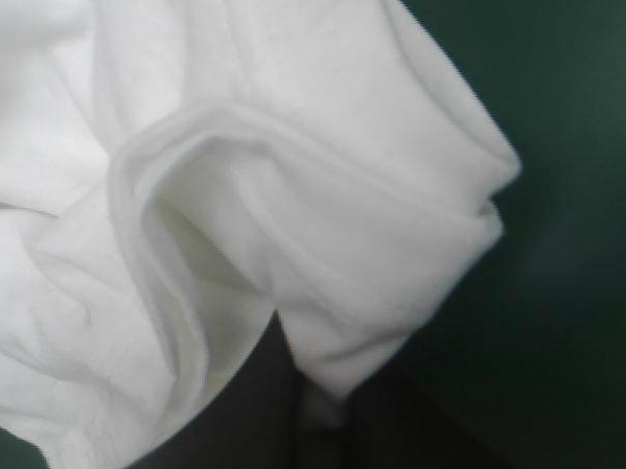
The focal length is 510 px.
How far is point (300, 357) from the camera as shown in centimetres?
9.7

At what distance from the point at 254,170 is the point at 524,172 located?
52mm

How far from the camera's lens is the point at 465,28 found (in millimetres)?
94

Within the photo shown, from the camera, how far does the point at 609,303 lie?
0.090 metres

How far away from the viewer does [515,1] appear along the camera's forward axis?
0.089 m

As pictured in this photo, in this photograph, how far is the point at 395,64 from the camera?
0.096 metres

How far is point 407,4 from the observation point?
101 mm

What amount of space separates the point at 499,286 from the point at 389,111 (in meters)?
0.039

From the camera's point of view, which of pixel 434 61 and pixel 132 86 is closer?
pixel 434 61

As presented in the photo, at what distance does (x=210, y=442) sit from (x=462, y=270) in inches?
2.21

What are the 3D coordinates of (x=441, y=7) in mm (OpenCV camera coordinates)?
(24, -43, 96)

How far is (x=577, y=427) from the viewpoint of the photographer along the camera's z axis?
0.095 m

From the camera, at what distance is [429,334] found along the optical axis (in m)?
0.108

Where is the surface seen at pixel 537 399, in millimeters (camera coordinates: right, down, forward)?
(42, 31, 98)

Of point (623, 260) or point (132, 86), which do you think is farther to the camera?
point (132, 86)

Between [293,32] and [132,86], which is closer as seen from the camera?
[293,32]

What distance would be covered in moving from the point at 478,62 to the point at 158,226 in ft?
0.258

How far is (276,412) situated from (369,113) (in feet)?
0.181

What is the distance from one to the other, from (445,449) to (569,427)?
4.0 cm

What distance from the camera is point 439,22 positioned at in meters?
0.097

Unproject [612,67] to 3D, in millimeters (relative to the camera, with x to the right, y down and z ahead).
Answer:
(48, -27, 82)
